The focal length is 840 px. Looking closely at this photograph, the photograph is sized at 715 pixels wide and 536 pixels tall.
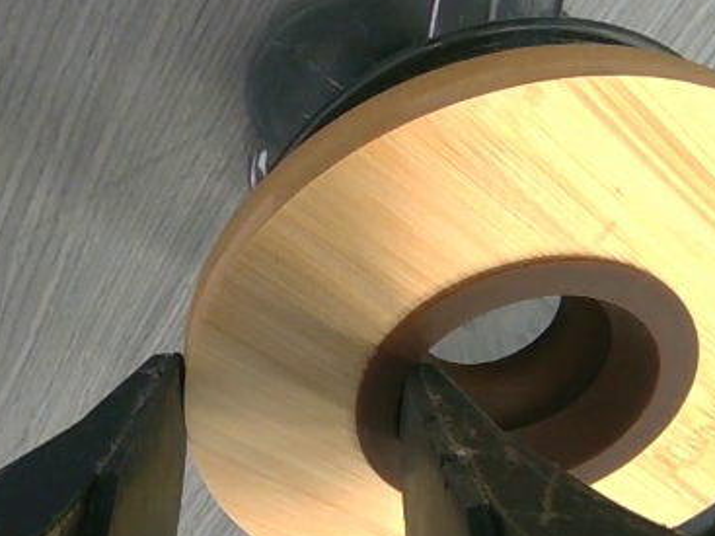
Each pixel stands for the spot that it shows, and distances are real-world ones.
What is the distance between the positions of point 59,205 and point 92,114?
30 millimetres

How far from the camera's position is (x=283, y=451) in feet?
0.487

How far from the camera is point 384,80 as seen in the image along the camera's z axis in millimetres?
138

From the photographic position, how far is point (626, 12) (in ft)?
0.765

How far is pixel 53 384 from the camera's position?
26.9 centimetres

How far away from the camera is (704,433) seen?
164mm

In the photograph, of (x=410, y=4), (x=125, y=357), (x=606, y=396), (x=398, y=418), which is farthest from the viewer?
(x=125, y=357)

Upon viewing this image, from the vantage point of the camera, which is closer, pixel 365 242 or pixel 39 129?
pixel 365 242

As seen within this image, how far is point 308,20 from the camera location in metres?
0.218

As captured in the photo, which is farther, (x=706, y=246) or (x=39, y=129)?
(x=39, y=129)

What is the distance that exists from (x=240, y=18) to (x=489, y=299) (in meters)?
0.118

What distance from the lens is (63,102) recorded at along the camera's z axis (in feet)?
0.718

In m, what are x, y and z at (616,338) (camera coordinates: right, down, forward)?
(0.047, 0.013, 0.159)

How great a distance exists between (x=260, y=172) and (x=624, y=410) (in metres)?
0.121

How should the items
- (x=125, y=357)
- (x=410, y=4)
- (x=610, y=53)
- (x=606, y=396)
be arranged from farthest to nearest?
(x=125, y=357) > (x=410, y=4) > (x=606, y=396) > (x=610, y=53)

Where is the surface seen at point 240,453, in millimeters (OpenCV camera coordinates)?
(-21, 33, 148)

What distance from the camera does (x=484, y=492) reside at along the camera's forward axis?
8.4 centimetres

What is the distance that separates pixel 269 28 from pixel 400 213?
0.113 m

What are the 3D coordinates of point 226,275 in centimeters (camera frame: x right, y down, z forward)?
(-2.0, 0.1, 12.6)

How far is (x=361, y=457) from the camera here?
0.152 meters

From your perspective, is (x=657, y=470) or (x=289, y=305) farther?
(x=657, y=470)

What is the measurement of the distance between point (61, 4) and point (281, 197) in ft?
0.389

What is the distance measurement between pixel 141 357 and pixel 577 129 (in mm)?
187
